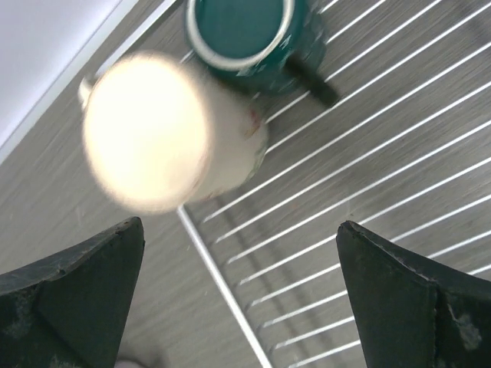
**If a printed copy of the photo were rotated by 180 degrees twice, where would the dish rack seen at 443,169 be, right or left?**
right

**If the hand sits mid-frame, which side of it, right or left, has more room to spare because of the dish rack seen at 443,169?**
left

